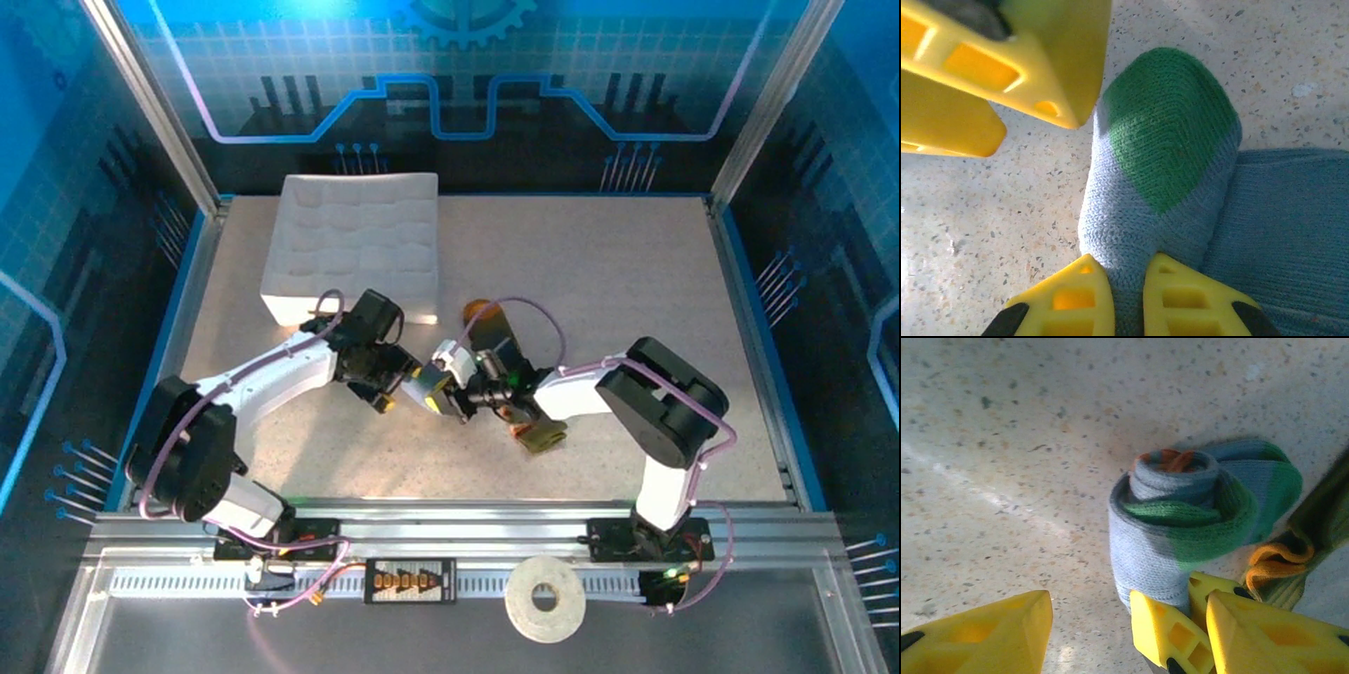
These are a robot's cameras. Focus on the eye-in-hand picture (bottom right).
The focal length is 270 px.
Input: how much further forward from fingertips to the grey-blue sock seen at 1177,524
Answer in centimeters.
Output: 2.3 cm
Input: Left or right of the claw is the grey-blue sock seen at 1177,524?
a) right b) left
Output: a
